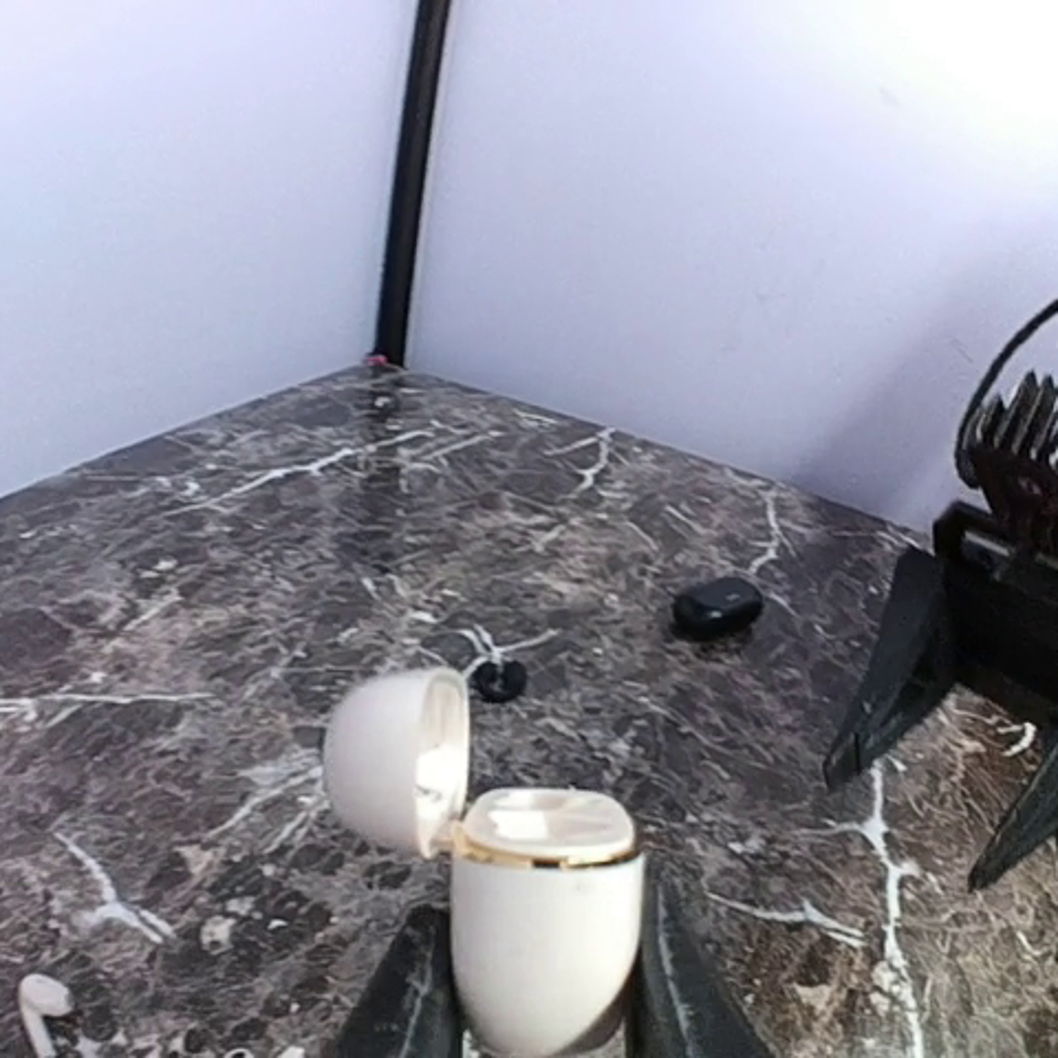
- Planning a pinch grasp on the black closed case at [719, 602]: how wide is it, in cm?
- Roughly 3.4 centimeters.
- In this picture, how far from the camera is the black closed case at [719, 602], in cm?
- It's 44.4 centimeters away.
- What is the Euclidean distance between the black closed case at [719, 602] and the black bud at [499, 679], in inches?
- Roughly 5.9 inches in a straight line.
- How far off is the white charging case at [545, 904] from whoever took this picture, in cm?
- Close to 7.0 centimeters.
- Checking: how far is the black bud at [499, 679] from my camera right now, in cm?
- 37.7 centimeters, roughly.
